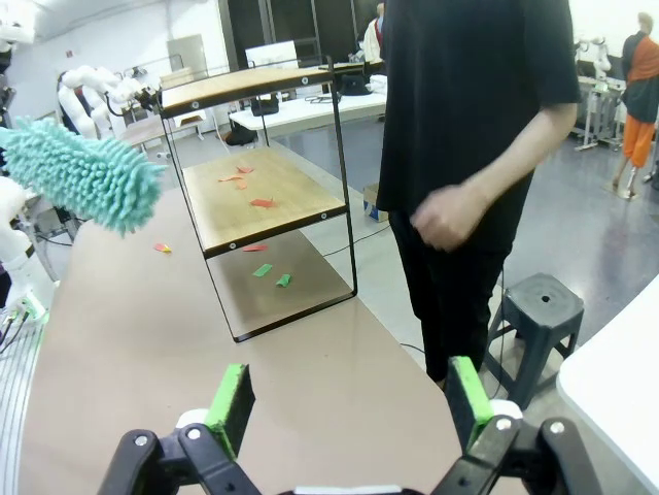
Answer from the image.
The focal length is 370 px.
How far does the surface at (361, 165) sit from the surface at (150, 258)? A rough figure will do. Tell me briefly. Estimated: 303 cm.
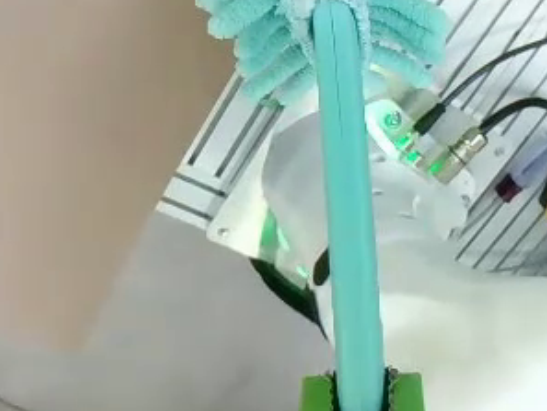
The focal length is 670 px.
How far does the surface at (70, 146) sit from the surface at (140, 91)? A rough figure will do. Tell me briefly. Estimated: 6 cm.
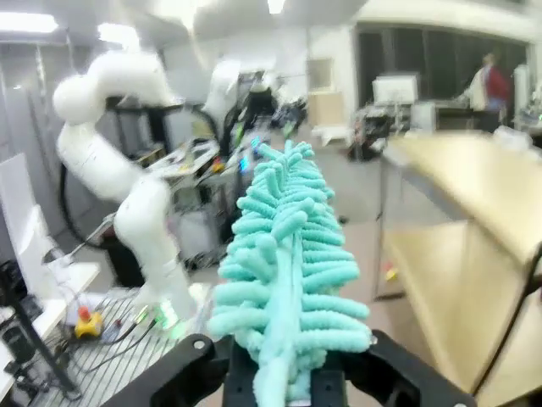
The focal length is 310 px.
How far does the surface at (416, 253) sit from the surface at (206, 154)? A rough figure will do. Tell me briefly. Estimated: 237 cm.
